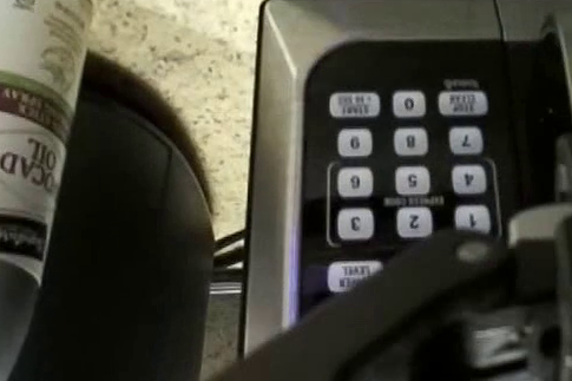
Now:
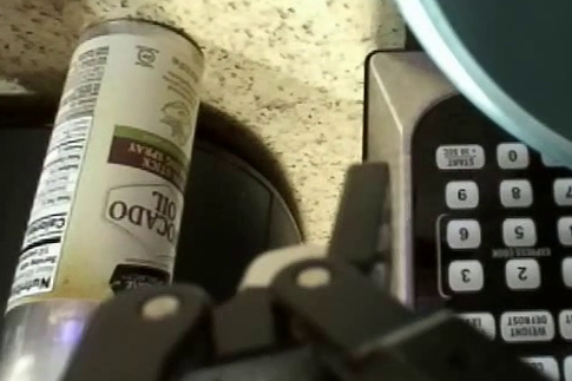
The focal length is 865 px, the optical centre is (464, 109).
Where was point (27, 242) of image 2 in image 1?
out of view
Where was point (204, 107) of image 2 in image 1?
[95, 57]
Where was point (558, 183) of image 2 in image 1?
[454, 131]
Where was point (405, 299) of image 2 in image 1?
[290, 246]
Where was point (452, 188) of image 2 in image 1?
[345, 136]
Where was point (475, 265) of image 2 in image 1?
[366, 214]
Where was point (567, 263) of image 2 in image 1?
[461, 211]
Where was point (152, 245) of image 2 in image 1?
[27, 195]
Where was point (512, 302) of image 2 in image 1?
[401, 250]
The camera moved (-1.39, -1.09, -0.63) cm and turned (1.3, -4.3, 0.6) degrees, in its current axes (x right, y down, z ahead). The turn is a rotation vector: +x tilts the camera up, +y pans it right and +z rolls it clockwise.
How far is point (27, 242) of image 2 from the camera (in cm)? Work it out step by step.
Match in image 1: out of view, so can't triangulate
Depth ~ 30.0 cm
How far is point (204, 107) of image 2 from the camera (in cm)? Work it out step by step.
Match in image 1: (95, 57)
Lens distortion: small
Without the rotation = (95, 57) rotated by (-1.3, 4.3, -0.6) degrees = (169, 81)
Disparity in x = 169 - 204 = -35 px
Pixels from centre = 169 - 464 = -295 px
Depth = (focal length * move right - pixels from centre * move ahead) / disparity = (865 * (-1.39) - (-295) * (-0.63)) / (-35) = (-1202.35 - 185.85) / (-35) = -1388.2 / (-35) = 39.7 cm
